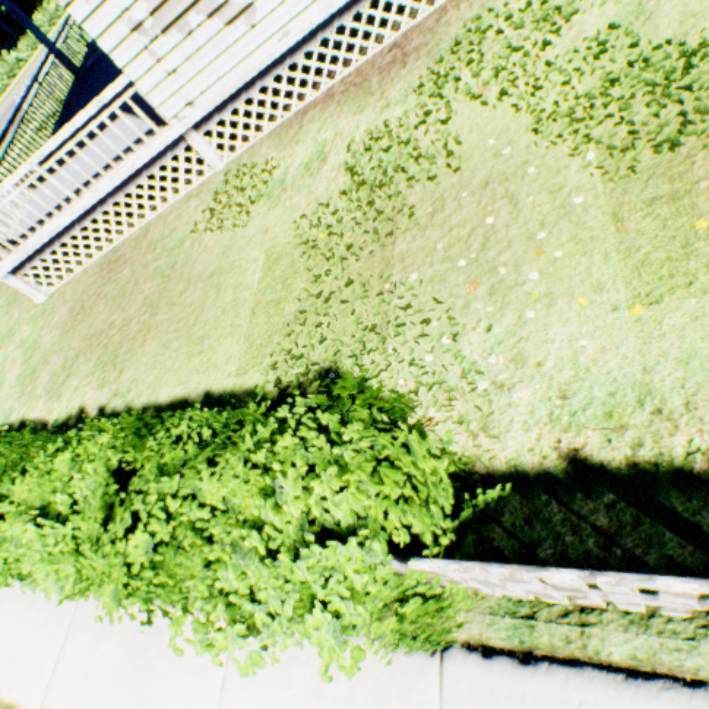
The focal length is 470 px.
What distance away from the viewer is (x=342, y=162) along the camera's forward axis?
6.53 m

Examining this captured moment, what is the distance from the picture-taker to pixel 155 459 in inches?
114

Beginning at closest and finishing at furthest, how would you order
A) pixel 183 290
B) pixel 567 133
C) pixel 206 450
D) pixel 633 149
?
pixel 206 450, pixel 633 149, pixel 567 133, pixel 183 290

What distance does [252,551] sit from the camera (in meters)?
2.21

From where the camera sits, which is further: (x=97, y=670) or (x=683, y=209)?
(x=97, y=670)

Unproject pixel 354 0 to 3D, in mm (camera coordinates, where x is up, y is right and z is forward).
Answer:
(5309, -22, 6978)

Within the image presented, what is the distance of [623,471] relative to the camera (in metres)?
3.17

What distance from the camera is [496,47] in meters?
6.05

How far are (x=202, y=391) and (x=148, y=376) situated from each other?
4.15 feet

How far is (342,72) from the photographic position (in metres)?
7.84

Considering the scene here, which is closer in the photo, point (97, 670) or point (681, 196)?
point (681, 196)

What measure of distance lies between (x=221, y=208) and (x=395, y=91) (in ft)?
10.5

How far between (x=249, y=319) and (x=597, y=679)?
15.6ft

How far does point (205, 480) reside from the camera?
2602mm

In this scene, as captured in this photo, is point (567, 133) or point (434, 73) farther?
point (434, 73)

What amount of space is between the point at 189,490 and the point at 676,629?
9.01 ft

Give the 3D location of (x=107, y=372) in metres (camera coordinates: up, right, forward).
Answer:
(-0.27, -3.83, 7.01)

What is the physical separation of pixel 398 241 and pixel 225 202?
3775mm

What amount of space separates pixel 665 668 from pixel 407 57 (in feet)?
24.9

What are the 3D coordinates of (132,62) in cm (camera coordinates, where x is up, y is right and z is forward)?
(442, -337, 684)

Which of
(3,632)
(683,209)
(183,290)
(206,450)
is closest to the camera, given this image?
(206,450)

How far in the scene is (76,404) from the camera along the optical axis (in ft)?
23.0

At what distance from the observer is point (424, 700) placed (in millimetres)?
2992
